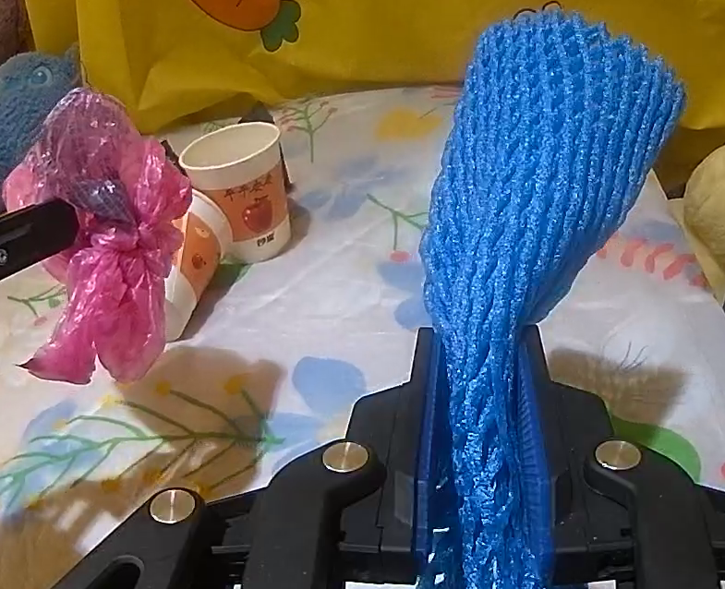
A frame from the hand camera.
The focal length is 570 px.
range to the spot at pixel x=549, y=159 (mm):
125
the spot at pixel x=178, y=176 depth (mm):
212
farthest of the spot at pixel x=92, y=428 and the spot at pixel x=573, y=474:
spot at pixel x=92, y=428
